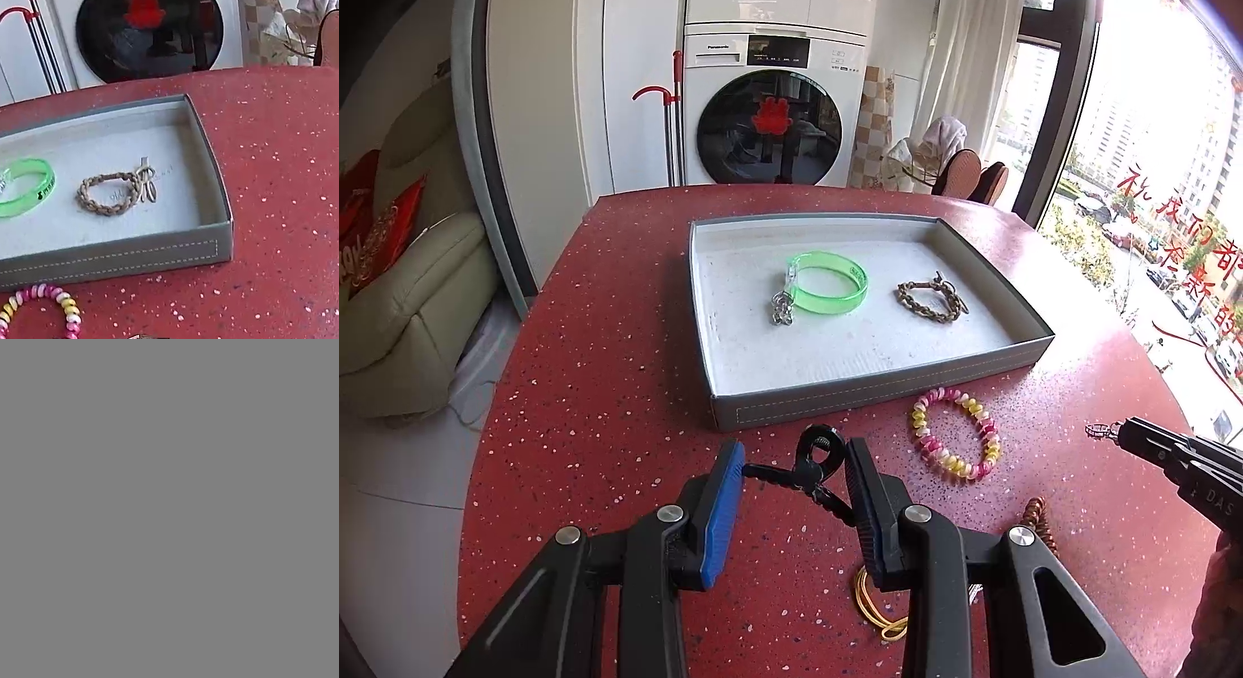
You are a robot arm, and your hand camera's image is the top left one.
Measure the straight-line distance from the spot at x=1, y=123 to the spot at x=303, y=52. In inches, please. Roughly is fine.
approx. 31 inches
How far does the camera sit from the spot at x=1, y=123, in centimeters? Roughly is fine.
approx. 50 centimeters
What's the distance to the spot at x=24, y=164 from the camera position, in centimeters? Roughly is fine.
approx. 35 centimeters
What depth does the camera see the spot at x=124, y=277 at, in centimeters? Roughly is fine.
approx. 23 centimeters
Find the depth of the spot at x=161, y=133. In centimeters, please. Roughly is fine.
approx. 38 centimeters
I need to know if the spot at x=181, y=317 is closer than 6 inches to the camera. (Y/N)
N
